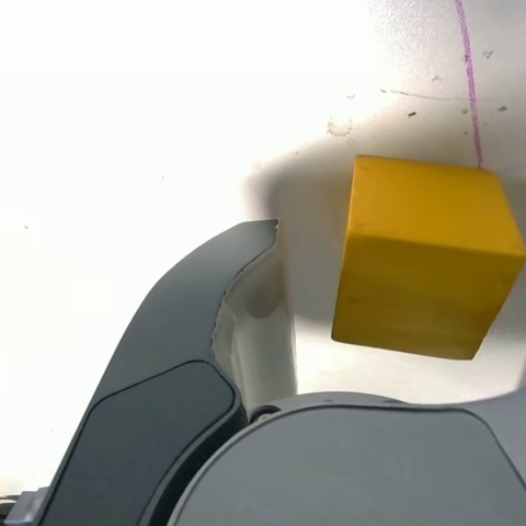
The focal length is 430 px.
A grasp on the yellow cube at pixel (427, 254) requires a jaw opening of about four centimetres.
